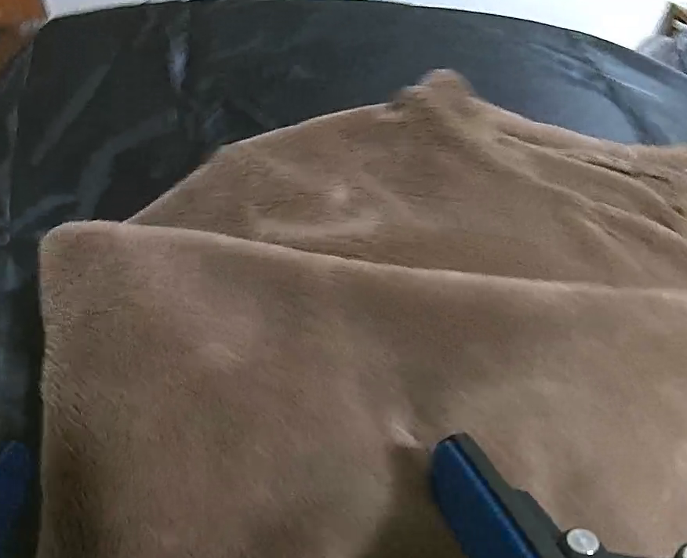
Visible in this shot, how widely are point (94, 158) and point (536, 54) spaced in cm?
36.1

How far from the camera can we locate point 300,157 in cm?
20.9

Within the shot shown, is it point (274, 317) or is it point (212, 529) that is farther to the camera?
point (274, 317)

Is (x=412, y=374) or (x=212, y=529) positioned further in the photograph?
(x=412, y=374)

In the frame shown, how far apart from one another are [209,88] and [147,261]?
0.612ft

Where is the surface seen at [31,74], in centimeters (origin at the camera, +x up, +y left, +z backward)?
(17.4, 24.3, -31.0)

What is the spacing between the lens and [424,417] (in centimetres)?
13.7

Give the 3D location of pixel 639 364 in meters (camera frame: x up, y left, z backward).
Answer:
(-0.029, -0.113, -0.155)

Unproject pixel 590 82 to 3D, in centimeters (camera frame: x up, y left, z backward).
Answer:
(16.4, -22.0, -35.1)

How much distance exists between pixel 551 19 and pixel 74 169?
172.9 centimetres

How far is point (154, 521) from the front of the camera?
0.341 ft

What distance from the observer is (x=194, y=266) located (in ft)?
0.498

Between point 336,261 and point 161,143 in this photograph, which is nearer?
point 336,261

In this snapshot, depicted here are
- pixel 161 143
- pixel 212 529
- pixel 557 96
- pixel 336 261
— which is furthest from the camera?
pixel 557 96

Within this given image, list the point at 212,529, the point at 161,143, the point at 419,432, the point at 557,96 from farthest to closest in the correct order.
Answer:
the point at 557,96
the point at 161,143
the point at 419,432
the point at 212,529

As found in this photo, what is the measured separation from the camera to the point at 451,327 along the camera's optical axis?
0.153 m

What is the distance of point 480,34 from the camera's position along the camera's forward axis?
1.241 feet

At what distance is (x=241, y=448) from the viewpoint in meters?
0.121

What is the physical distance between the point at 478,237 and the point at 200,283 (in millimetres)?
112

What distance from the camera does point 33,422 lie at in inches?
5.87

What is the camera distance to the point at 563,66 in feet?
1.189

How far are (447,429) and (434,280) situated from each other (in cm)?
5.0

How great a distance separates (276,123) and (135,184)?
8.9 cm
